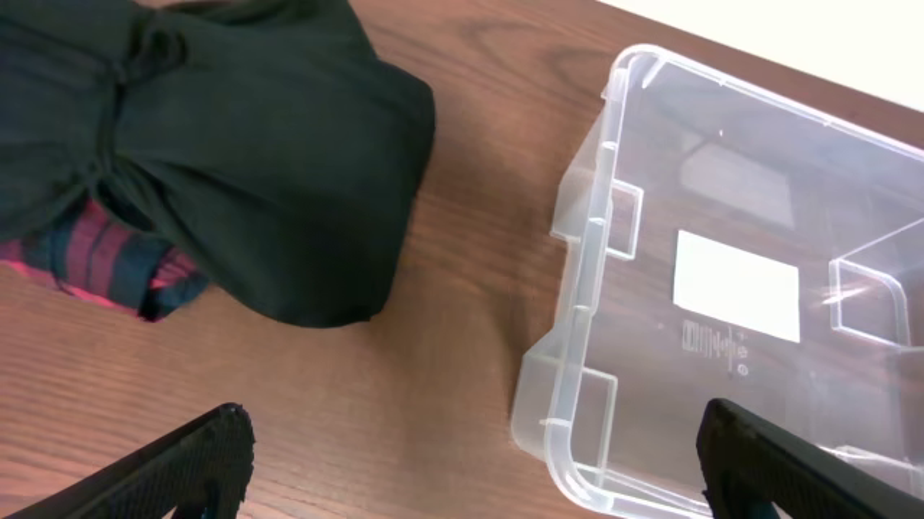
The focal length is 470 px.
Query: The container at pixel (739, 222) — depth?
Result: 426 mm.
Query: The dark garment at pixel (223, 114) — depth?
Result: 279 mm.
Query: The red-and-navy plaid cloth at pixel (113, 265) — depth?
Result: 267 mm.
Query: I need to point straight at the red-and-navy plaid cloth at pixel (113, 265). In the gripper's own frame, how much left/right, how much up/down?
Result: Left by 202 mm / down by 48 mm.
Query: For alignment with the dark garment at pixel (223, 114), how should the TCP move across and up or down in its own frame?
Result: Left by 145 mm / up by 28 mm.
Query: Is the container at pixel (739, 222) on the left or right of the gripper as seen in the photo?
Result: Right.
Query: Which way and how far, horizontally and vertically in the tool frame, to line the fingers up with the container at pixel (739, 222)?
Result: Right by 251 mm / down by 84 mm.
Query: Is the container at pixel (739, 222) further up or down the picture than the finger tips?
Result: Up.
